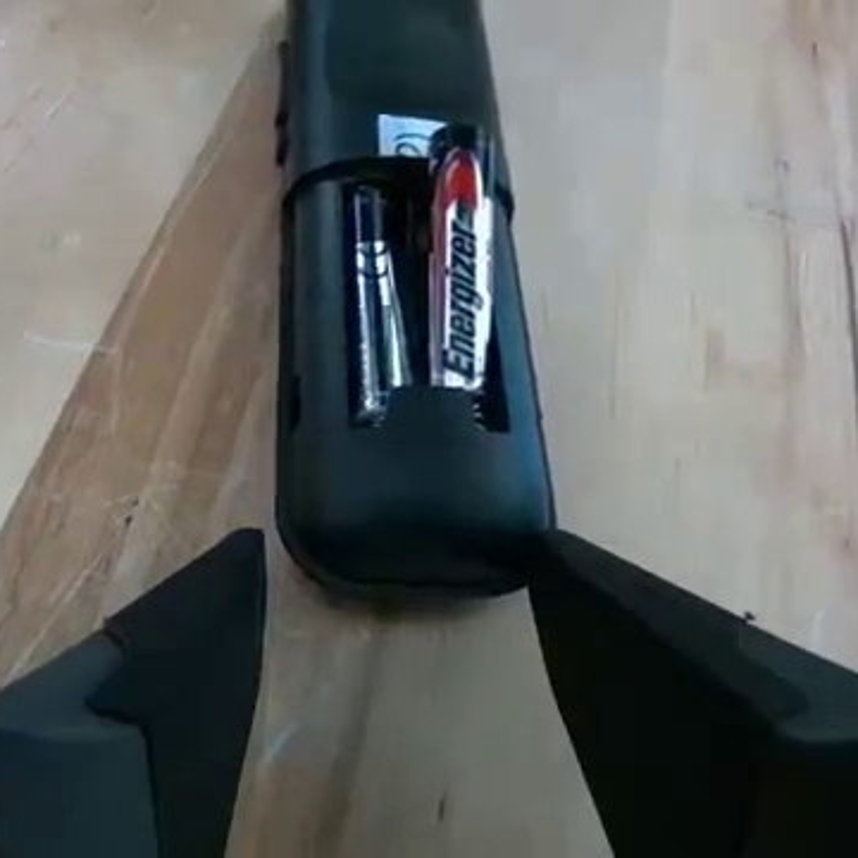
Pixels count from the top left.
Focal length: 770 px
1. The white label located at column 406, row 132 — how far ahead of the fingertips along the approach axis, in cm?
About 4.2 cm
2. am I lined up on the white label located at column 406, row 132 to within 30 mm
No
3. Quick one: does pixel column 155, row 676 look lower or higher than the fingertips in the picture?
Lower
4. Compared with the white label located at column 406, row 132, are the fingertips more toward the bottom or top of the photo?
Bottom
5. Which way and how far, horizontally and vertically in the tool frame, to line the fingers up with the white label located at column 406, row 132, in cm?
Right: 0.2 cm, up: 5.9 cm
